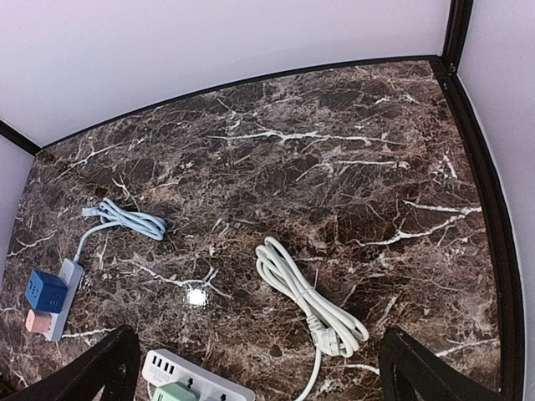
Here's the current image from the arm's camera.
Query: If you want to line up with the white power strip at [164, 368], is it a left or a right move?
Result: left
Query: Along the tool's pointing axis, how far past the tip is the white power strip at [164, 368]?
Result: 13.7 cm
